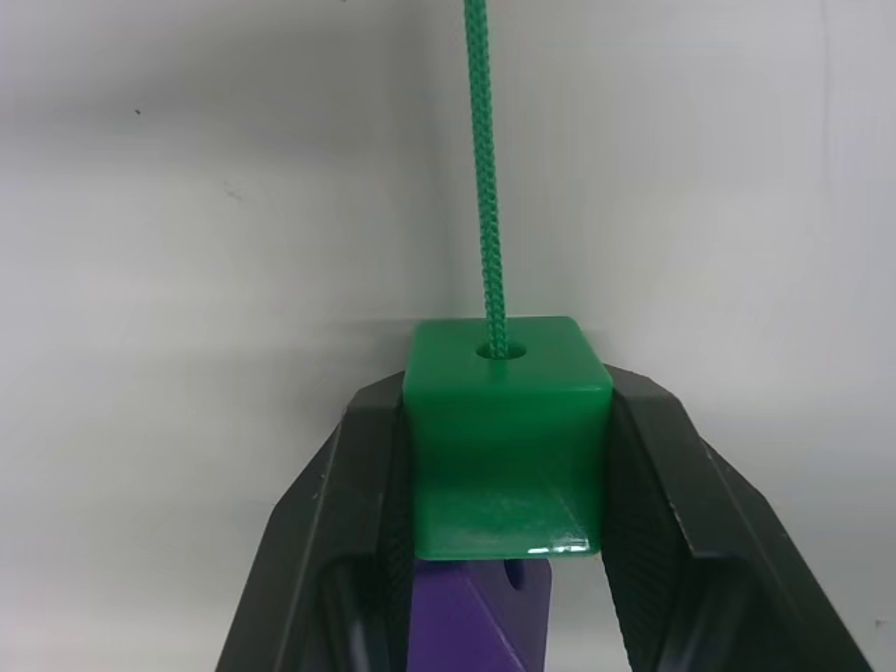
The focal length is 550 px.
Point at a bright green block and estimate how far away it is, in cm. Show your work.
Position in the image: (508, 433)
Endpoints: (506, 360), (512, 558)
Apparent size = √((512 − 506)² + (558 − 360)²) = 198 px
True size ≈ 2.9 cm
Depth = focal length × true size ÷ apparent size = 550 × 2.9 ÷ 198 = 8.1 cm
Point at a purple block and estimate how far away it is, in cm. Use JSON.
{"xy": [478, 612], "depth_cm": 8.6}
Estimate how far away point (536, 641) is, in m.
0.093
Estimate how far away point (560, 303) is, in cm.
9.2
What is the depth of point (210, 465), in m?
0.109
